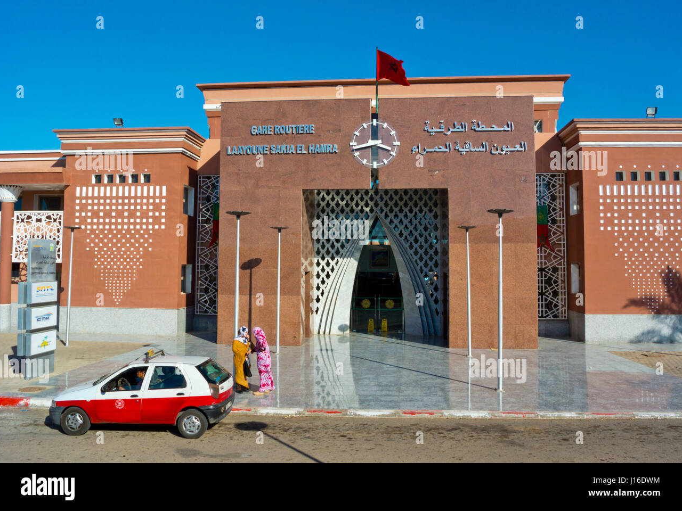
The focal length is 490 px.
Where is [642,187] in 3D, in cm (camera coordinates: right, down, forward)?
(1112, -253, 1826)

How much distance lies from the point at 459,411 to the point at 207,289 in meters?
14.3

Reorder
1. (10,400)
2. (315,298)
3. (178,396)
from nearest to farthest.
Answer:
(178,396) < (10,400) < (315,298)

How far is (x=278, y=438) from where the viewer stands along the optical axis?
8.01 m

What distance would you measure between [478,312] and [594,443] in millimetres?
9124

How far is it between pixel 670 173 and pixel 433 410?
1475cm

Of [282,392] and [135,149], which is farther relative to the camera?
[135,149]

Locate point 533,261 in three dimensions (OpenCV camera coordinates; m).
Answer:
(6.53, 0.19, 16.84)

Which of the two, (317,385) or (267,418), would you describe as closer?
(267,418)

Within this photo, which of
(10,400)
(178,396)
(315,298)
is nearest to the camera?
(178,396)

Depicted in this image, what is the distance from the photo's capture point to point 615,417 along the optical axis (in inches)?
371

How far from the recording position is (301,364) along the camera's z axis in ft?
46.6

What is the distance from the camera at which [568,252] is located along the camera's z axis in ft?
64.8

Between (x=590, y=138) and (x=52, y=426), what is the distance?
1881cm

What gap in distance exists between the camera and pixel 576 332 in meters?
19.0

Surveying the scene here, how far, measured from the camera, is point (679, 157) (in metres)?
18.2

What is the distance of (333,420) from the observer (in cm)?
925

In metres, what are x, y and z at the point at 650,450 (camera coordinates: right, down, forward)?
(4.70, 2.96, 7.52)

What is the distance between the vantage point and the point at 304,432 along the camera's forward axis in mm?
8429

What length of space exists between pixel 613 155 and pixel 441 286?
7.94m

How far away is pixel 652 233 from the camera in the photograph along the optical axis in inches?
715

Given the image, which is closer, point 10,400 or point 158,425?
point 158,425
